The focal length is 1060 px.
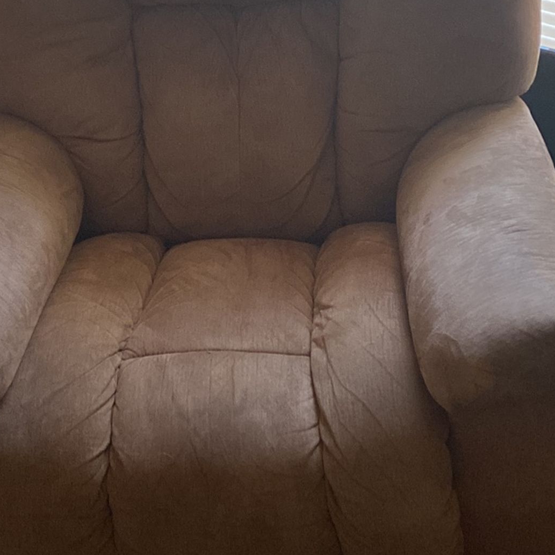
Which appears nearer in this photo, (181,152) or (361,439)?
(361,439)

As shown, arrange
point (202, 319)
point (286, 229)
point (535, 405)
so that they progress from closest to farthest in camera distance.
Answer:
point (535, 405) → point (202, 319) → point (286, 229)

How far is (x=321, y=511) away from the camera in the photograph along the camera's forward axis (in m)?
1.32

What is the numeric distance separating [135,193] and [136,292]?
0.23 meters

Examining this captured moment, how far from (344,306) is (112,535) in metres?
0.44

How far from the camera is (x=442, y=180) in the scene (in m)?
1.55

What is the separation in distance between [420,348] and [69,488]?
1.55 feet

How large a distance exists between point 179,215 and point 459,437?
0.68 meters

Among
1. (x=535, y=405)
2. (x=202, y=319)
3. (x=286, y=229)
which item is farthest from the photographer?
(x=286, y=229)

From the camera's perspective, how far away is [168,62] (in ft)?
5.64

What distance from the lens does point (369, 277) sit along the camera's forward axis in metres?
1.56

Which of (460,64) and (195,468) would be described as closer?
(195,468)

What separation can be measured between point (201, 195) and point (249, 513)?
0.62m

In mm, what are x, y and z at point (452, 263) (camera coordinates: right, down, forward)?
(226, -19, 1379)

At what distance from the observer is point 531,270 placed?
1289 mm

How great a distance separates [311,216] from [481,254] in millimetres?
474

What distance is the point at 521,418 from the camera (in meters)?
1.29

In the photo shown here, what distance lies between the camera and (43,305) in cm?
154

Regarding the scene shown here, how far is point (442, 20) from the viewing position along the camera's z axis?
1604 millimetres

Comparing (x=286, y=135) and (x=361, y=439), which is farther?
(x=286, y=135)

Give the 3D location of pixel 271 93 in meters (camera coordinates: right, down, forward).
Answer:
(-0.01, -0.30, 1.71)

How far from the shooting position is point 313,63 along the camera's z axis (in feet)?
5.62

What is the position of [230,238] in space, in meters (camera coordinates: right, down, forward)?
(-0.08, -0.07, 1.78)
